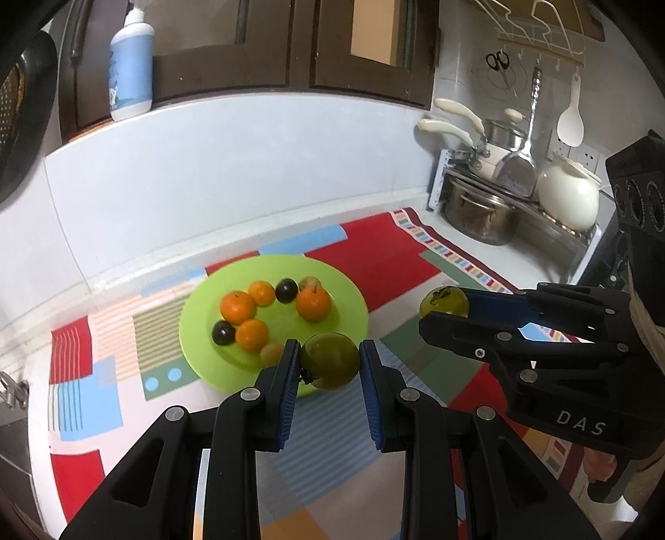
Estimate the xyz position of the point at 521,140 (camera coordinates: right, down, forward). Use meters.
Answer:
(0.400, -0.294, 0.356)

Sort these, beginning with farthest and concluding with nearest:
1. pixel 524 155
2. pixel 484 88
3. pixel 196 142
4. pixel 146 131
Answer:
pixel 484 88
pixel 524 155
pixel 196 142
pixel 146 131

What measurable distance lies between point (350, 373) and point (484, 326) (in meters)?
0.066

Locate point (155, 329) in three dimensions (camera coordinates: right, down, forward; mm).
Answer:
(-219, 59, 263)

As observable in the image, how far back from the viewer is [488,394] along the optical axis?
0.226 metres

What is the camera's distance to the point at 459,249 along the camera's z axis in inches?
18.23

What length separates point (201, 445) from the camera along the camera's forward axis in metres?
0.063

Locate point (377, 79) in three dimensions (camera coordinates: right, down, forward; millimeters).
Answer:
(97, -411, 391)

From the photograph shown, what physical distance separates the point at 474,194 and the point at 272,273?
1.403 feet

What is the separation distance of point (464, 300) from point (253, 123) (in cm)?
31.8

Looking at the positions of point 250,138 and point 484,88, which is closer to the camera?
point 250,138

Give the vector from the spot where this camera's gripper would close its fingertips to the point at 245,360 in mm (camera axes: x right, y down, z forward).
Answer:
(-87, 47, 115)

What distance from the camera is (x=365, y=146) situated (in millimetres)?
405

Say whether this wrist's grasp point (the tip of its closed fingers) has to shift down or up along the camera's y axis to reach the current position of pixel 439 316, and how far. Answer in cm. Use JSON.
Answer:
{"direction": "up", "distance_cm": 1.8}

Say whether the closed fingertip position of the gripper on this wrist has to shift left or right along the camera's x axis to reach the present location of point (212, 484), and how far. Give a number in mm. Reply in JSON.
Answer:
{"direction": "left", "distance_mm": 27}

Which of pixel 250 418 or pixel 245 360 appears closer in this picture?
pixel 250 418

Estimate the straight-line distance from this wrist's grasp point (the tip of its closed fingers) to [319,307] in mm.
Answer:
150

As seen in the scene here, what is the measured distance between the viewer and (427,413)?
68 millimetres

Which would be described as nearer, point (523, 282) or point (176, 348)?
point (176, 348)

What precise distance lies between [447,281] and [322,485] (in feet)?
1.102

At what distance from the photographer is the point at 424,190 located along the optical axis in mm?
577

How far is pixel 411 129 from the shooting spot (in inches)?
17.27

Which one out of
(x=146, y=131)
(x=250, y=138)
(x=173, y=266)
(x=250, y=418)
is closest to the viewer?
(x=250, y=418)

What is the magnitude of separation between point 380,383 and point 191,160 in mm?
321

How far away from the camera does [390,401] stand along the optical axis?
0.077m

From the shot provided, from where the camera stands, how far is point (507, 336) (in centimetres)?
9.1

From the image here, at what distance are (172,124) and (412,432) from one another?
0.348 meters
